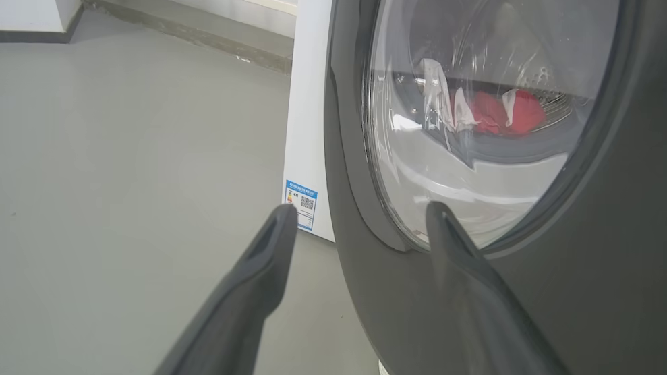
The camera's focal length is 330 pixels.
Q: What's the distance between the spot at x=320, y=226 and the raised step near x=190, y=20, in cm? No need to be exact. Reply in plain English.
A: Just about 104 cm.
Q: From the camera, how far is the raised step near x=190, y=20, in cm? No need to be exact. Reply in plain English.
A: Somewhere near 123 cm.
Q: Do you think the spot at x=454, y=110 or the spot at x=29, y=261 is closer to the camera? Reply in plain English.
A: Pretty sure it's the spot at x=454, y=110.
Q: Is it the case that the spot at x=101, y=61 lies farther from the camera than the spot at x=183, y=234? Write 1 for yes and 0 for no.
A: 1
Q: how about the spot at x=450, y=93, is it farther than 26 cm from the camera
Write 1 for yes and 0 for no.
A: 1
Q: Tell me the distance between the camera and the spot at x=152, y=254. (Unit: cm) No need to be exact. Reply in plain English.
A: It's about 63 cm away.
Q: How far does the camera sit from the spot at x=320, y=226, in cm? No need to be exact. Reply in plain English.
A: Close to 68 cm.
